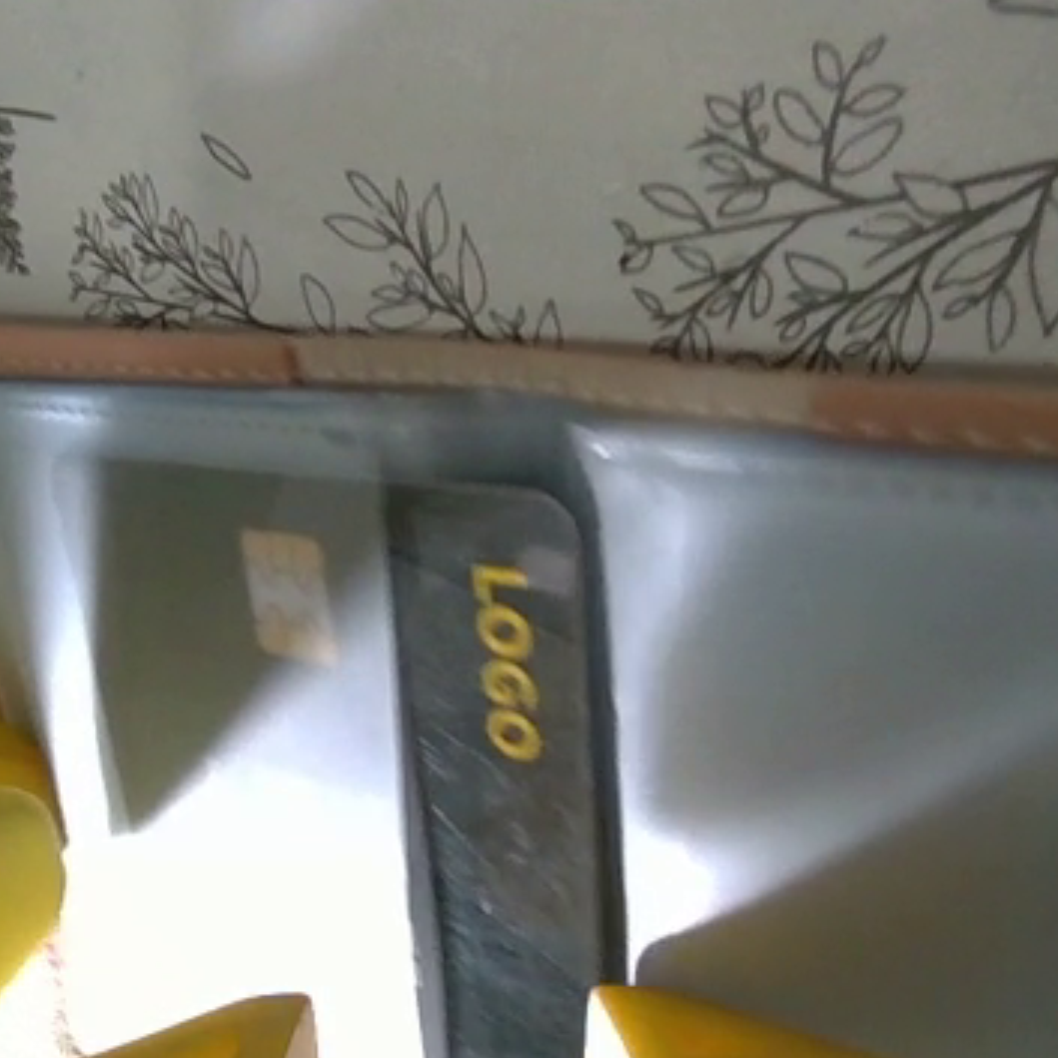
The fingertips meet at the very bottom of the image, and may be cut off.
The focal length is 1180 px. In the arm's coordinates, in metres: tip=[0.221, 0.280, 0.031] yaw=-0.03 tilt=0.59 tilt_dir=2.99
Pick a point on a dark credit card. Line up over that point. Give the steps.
Dark credit card: pixel (514, 873)
Spot straight below the gripper: (550, 940)
Gap right in the picture ~ -0.003 m
Gap up in the picture ~ 0.006 m
Picture right, in the arm's axes = (cos(yaw), sin(yaw)) = (cos(-0.03), sin(-0.03)) = (1.000, -0.030)
Picture up, in the arm's axes = (-sin(yaw), cos(yaw)) = (0.030, 1.000)
Move = gap right * picture right + gap up * picture up = -0.003 * (1.000, -0.030) + 0.006 * (0.030, 1.000) = (-0.003, 0.006) m
Goal = tip + move = (0.221, 0.280) + (-0.003, 0.006) = (0.218, 0.286) m
Distance to move = sqrt((-0.003)**2 + 0.006**2) = 0.007 m
Already lined up (within 0.02 m)? 0.007 < 0.02, so yes
